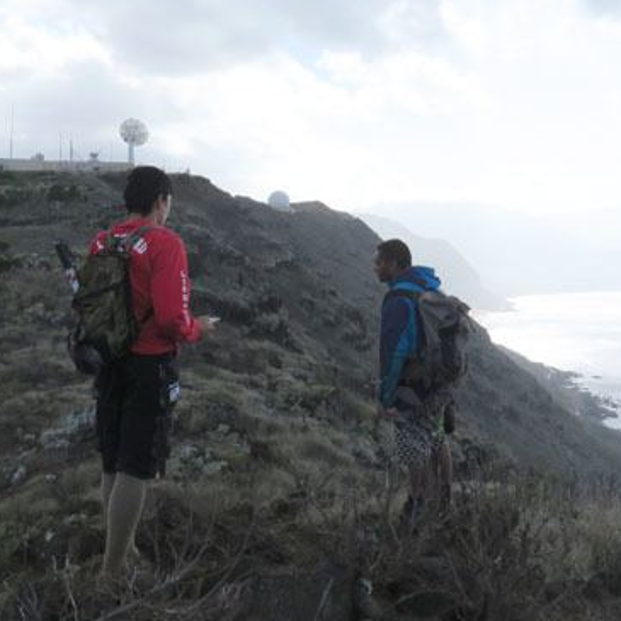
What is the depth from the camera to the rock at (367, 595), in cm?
393.9
